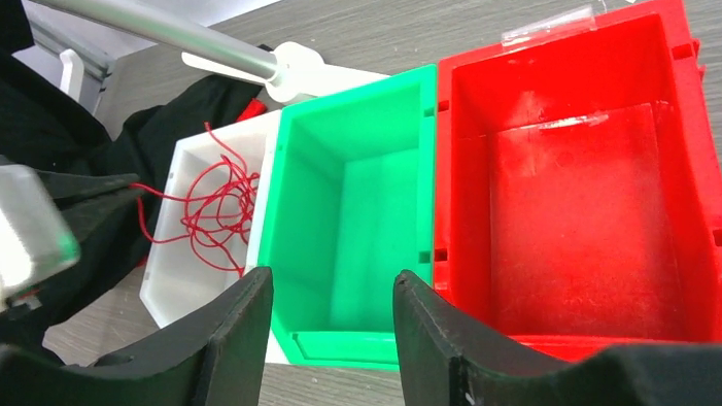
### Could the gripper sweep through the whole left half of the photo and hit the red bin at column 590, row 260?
No

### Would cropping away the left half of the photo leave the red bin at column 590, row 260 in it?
Yes

